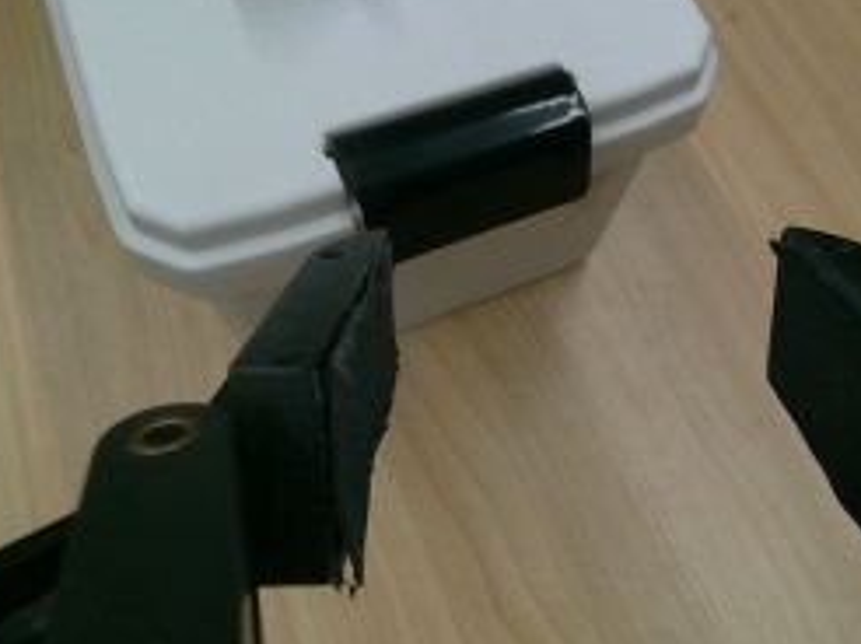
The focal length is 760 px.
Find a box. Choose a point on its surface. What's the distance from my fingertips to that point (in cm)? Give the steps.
Where the fingertips would meet: at (580, 274), depth ≈ 11.2 cm
Box: at (306, 22), depth ≈ 21.3 cm
Ahead = object depth − fingertip depth = 21.3 − 11.2 = 10.1 cm
Right of the fingertips ≈ -6.9 cm
Down from the fingertips ≈ -6.5 cm
Distance = √(ahead² + right² + down²) = √(10.1² + (-6.9)² + (-6.5)²) = 13.9 cm
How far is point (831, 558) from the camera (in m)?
0.299
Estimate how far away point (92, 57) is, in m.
0.200
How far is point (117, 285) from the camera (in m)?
0.319
